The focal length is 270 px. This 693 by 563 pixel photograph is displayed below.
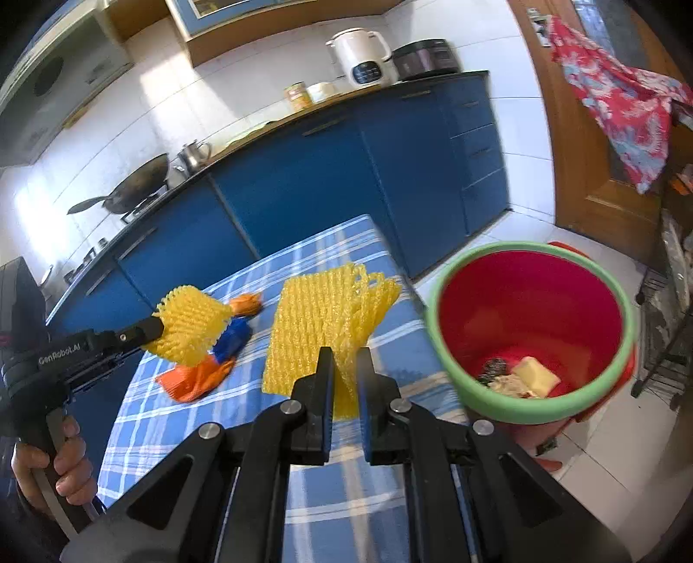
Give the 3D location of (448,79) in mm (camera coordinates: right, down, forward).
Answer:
(419, -834, 763)

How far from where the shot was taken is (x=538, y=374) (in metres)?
0.356

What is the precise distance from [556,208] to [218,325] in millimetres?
1401

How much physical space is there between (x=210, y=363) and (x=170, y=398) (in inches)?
4.20

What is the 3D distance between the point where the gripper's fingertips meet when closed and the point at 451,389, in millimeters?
114

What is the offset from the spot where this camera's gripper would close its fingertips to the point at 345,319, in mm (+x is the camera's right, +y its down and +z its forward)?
(-1, -20, 3)

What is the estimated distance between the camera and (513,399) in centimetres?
16.8

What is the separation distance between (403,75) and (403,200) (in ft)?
2.356

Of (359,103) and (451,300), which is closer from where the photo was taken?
(451,300)

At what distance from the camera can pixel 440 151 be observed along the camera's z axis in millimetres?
902

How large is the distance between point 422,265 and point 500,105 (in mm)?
892

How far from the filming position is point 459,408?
0.571 ft

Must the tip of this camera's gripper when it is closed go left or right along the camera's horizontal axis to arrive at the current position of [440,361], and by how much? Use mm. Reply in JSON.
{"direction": "right", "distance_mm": 83}

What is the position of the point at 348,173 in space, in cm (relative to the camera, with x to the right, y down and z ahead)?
(1.2, -36.0, 79.2)

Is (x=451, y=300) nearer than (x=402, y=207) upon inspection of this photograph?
Yes

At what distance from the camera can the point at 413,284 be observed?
3.726 ft

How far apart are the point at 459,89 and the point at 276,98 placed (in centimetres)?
82.6

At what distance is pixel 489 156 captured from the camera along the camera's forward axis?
1.024 meters

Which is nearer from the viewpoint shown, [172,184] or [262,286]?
[262,286]

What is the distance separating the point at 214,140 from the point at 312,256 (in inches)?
37.32

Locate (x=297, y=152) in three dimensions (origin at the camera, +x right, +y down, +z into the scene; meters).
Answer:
(-0.137, -0.392, 0.696)

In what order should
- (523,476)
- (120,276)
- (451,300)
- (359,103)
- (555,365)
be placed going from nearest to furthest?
(523,476)
(451,300)
(555,365)
(120,276)
(359,103)

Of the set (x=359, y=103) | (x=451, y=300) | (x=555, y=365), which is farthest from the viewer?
(x=359, y=103)

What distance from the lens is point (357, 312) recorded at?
0.442 feet

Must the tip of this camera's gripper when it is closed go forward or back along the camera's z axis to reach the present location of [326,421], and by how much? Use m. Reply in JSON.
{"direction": "back", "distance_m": 0.054}

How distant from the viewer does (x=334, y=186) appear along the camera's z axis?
2.597 ft

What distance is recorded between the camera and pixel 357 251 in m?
0.413
